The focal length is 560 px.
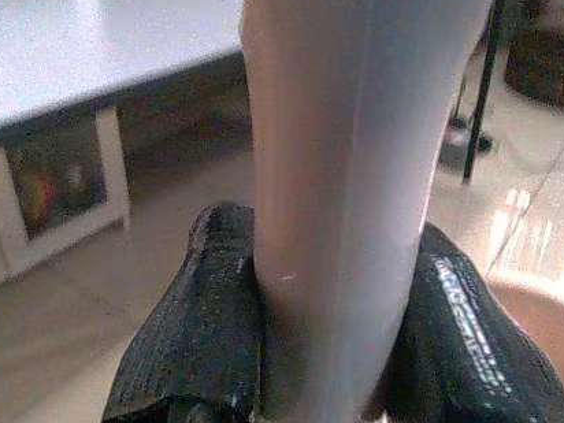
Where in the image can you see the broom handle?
[360, 60]

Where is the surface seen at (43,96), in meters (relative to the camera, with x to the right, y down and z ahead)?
(-0.180, -0.087, 0.414)

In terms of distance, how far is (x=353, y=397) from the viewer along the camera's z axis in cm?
7.6

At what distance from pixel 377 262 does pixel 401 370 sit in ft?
0.071

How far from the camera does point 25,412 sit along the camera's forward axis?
923mm

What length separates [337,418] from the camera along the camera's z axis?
0.247 ft

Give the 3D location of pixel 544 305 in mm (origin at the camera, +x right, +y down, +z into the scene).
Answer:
(245, 88, 532)

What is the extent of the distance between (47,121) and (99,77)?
0.227 ft

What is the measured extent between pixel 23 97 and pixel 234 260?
0.396 metres

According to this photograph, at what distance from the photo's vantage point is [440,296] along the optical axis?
0.072 m

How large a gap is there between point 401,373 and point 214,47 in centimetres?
49.5

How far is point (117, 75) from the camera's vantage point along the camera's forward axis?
1.490 feet

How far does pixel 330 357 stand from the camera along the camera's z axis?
2.69 inches

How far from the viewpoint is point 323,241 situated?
61mm

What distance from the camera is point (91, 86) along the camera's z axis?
0.430 m
